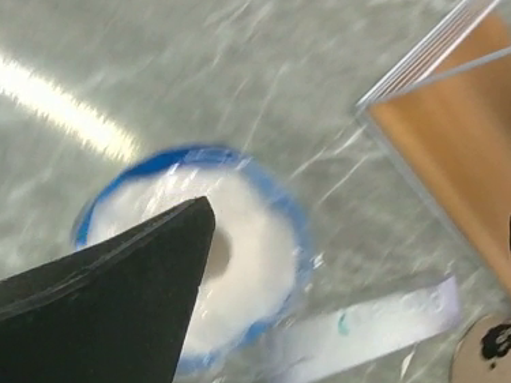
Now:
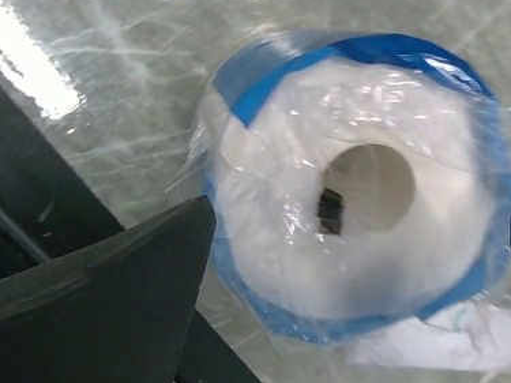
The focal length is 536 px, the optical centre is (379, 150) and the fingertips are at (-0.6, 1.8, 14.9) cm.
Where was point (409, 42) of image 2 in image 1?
[174, 151]
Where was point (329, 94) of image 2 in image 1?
[137, 203]
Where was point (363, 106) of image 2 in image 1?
[165, 201]
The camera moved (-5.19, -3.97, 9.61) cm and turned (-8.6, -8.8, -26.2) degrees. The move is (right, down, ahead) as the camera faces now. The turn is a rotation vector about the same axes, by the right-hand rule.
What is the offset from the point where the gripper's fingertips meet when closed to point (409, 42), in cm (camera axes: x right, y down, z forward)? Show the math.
Match in image 1: (174, 151)
Lens distortion: small
Corrected for the turn = (174, 151) rotated by (8.6, 8.8, 26.2) degrees = (296, 3)
Disparity in x = 296 − 409 = -113 px
Pixels from centre = 296 − 379 = -83 px
Depth = (focal length × move right − pixels from centre × move ahead) / disparity = (536 × (-5.19) − (-83) × 9.61) / (-113) = (-2781.84 − (-797.63)) / (-113) = -1984.21 / (-113) = 17.6 cm
Right of the camera = (x − centre x) × depth / focal length = (409 − 379) × 17.6 / 536 = 1.0 cm
Down from the camera = (y − centre y) × depth / focal length = (42 − 150) × 17.6 / 536 = -3.5 cm
Offset = (right, down, depth) − fingertips = (1.0, -3.5, 17.6) − (-0.6, 1.8, 14.9) = (1.6, -5.3, 2.7) cm
Between the fingers? no
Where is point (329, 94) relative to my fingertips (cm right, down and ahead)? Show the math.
Match in image 1: (137, 203)
Lens distortion: small
Corrected for the turn = (137, 203) rotated by (8.6, 8.8, 26.2) degrees = (245, 35)
Disparity in x = 245 − 329 = -84 px
Pixels from centre = 245 − 379 = -134 px
Depth = (focal length × move right − pixels from centre × move ahead) / disparity = (536 × (-5.19) − (-134) × 9.61) / (-84) = (-2781.84 − (-1287.74)) / (-84) = -1494.1 / (-84) = 17.8 cm
Right of the camera = (x − centre x) × depth / focal length = (329 − 379) × 17.8 / 536 = -1.7 cm
Down from the camera = (y − centre y) × depth / focal length = (94 − 150) × 17.8 / 536 = -1.9 cm
Offset = (right, down, depth) − fingertips = (-1.7, -1.9, 17.8) − (-0.6, 1.8, 14.9) = (-1.1, -3.7, 2.9) cm
Between the fingers? no
